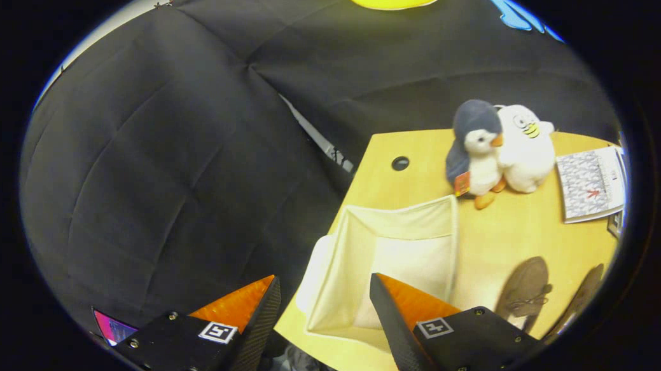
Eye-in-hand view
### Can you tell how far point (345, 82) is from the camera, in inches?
25.4 in

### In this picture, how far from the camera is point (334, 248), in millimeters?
325 mm

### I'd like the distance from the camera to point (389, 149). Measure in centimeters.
66.2 cm

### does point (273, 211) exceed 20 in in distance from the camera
Yes

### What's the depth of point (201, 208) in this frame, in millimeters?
611 mm

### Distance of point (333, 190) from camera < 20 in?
No

